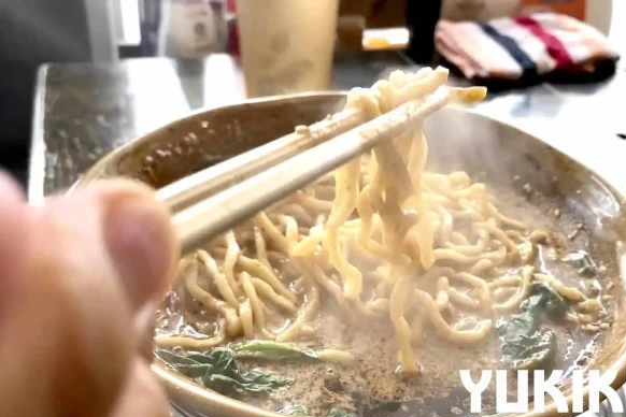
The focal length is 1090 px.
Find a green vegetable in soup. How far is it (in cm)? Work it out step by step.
Pixel: (223, 372)
Endpoints: (156, 353), (288, 386)
Apparent size = √((288 - 156)² + (386 - 353)²) = 136 px
Actual size ≈ 4.4 cm
Distance from the camera = focal length · actual size / apparent size = 1090 · 4.4 / 136 = 35.3 cm
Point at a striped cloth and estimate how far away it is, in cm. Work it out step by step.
Pixel: (525, 48)
Endpoints: (437, 44), (617, 55)
Apparent size = √((617 - 437)² + (55 - 44)²) = 180 px
Actual size ≈ 10.7 cm
Distance from the camera = focal length · actual size / apparent size = 1090 · 10.7 / 180 = 64.8 cm
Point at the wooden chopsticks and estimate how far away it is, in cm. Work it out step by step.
Pixel: (289, 166)
Endpoints: (173, 217), (483, 88)
Apparent size = √((483 - 173)² + (217 - 88)²) = 336 px
Actual size ≈ 9.9 cm
Distance from the camera = focal length · actual size / apparent size = 1090 · 9.9 / 336 = 32.1 cm
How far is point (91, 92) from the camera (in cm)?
55.6
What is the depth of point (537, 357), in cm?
36.9
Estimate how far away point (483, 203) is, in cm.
45.1
